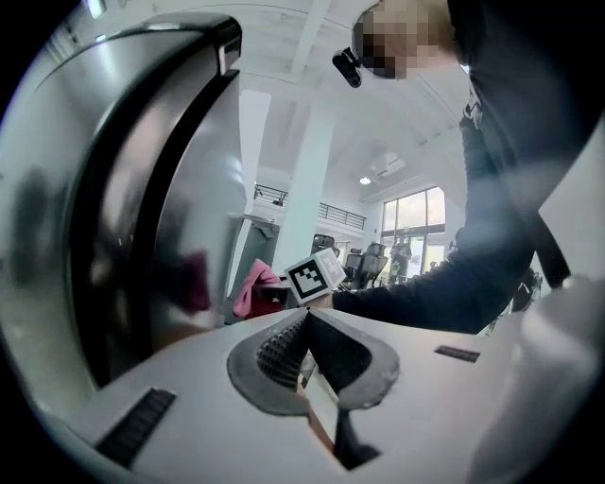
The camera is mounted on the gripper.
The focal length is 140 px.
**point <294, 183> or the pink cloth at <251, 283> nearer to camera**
the pink cloth at <251, 283>

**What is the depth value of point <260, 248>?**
approx. 127.5 centimeters

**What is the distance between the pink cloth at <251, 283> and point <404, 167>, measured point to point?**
approx. 672.4 centimeters

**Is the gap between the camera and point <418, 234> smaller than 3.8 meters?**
no

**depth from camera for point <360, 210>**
approx. 722.1 centimeters

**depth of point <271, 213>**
approx. 634.9 centimeters

